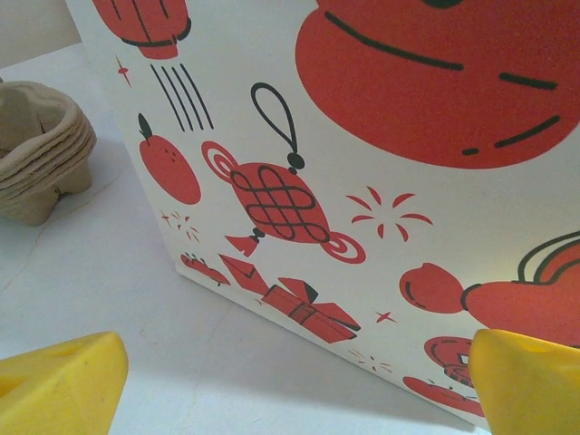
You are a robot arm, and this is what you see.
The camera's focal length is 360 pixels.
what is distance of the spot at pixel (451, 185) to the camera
3.5 inches
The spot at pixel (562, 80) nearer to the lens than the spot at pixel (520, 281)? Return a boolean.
true
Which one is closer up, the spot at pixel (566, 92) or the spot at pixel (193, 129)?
the spot at pixel (566, 92)
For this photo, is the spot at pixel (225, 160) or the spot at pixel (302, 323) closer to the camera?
the spot at pixel (225, 160)
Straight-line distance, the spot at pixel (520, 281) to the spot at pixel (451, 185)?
1.5 inches
